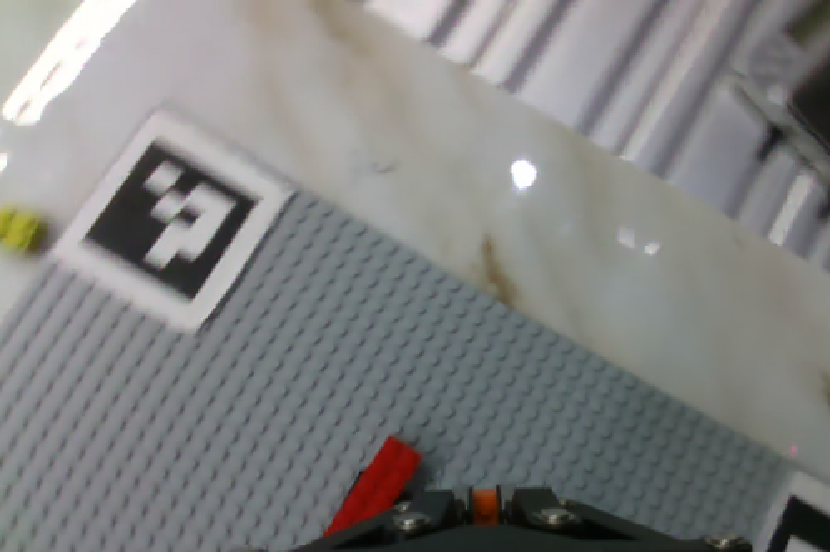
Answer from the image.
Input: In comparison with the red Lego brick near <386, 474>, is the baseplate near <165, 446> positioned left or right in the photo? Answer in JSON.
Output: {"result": "left"}
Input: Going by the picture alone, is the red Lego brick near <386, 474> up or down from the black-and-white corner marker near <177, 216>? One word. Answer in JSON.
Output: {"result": "down"}
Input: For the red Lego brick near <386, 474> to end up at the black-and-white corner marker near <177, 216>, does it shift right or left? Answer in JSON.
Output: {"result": "left"}
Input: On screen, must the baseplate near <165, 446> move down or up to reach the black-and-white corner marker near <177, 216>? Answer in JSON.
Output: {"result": "up"}
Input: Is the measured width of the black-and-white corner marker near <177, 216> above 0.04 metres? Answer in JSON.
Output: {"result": true}
